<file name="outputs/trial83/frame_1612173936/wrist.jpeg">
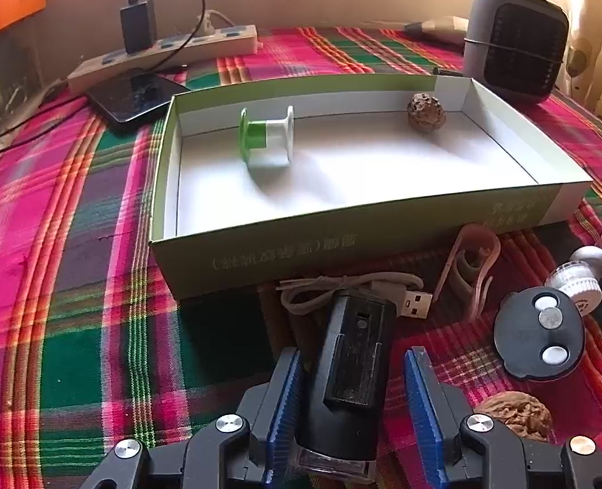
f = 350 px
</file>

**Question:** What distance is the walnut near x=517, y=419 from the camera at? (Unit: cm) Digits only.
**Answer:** 8.5

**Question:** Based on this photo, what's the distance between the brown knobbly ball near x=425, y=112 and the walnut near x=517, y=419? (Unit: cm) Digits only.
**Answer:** 20.8

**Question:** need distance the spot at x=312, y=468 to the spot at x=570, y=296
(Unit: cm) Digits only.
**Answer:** 12.9

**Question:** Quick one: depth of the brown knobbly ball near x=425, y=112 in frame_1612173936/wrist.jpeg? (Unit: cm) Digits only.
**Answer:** 22.6

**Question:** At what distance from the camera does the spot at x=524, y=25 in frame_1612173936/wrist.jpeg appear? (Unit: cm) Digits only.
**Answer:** 24.7

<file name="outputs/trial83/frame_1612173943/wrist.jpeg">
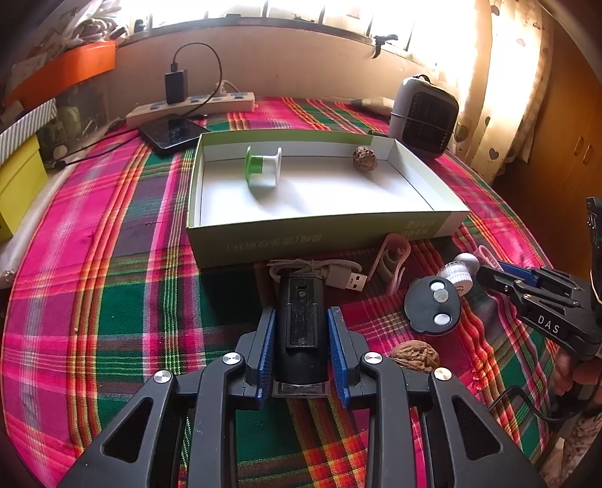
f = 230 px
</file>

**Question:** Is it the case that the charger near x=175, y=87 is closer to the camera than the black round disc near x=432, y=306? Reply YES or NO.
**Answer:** NO.

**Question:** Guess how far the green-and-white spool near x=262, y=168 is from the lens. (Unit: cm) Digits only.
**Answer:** 19.1

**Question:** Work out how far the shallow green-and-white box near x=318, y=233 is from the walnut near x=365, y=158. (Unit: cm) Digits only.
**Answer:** 14.1

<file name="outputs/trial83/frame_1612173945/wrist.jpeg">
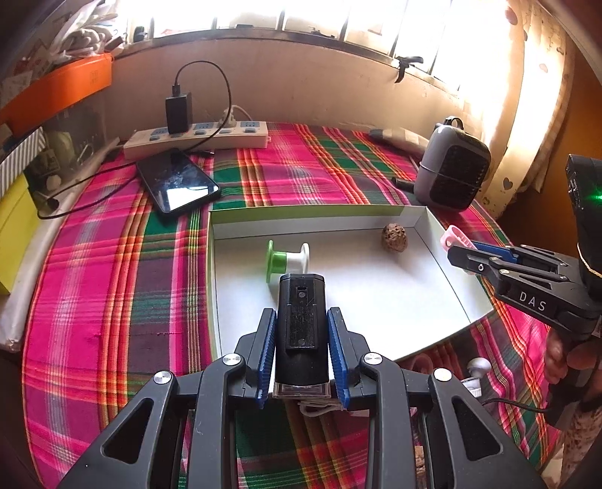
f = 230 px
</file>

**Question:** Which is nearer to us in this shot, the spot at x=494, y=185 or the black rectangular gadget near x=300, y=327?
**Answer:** black rectangular gadget near x=300, y=327

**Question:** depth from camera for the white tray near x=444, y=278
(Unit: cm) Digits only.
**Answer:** 22.5

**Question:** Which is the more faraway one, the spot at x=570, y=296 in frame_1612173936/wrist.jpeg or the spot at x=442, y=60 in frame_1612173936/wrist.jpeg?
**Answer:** spot at x=442, y=60 in frame_1612173936/wrist.jpeg

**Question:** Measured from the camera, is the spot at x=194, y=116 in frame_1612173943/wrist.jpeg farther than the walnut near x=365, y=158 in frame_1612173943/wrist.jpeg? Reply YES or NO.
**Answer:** YES.

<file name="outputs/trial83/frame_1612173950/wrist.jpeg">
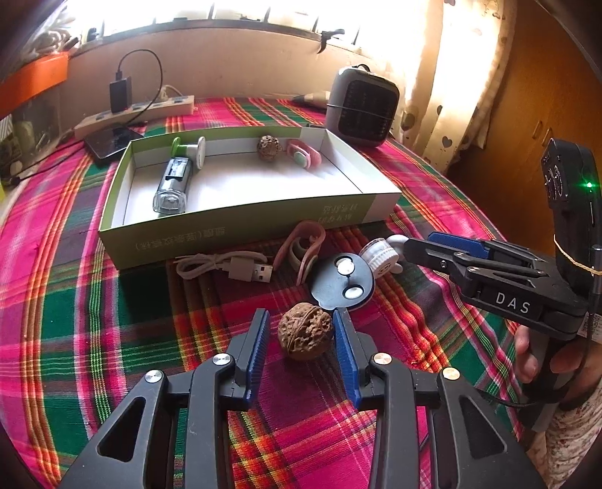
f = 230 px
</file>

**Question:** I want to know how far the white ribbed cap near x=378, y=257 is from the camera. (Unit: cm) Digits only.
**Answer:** 15.1

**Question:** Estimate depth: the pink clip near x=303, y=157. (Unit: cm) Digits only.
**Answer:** 24.6

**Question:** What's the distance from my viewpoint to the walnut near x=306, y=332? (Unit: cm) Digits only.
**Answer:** 10.7

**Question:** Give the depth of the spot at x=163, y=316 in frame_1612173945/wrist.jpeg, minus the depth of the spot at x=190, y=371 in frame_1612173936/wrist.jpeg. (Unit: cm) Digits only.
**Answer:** 2.8

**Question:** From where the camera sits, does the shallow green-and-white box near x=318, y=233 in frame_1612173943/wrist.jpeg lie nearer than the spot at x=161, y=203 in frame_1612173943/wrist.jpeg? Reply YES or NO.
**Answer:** YES.

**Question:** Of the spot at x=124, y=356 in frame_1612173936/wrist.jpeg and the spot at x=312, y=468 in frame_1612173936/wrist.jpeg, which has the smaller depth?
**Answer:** spot at x=312, y=468 in frame_1612173936/wrist.jpeg

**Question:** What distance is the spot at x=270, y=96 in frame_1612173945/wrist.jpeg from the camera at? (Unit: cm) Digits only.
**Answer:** 42.3

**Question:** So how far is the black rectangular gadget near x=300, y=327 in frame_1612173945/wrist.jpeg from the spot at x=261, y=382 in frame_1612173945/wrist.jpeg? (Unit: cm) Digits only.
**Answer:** 3.8

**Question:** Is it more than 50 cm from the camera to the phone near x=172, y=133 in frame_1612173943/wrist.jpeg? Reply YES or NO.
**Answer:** NO.

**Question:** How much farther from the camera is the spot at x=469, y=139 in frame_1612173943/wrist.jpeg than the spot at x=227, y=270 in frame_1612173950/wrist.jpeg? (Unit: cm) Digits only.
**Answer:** 27.8

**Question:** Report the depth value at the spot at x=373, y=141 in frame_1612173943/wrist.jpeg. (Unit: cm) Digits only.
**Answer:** 25.9

